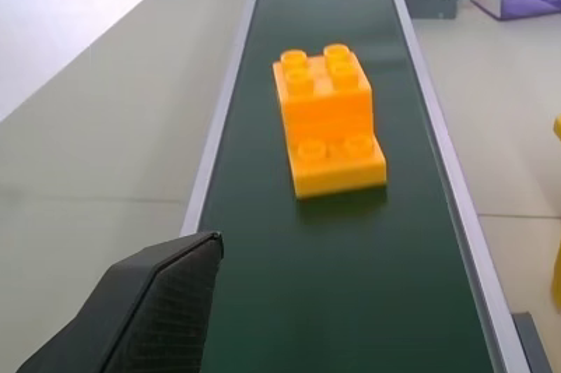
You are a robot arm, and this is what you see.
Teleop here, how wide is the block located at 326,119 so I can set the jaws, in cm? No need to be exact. Around 3 cm, I'd say.
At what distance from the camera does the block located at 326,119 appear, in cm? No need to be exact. I'd say 19 cm.
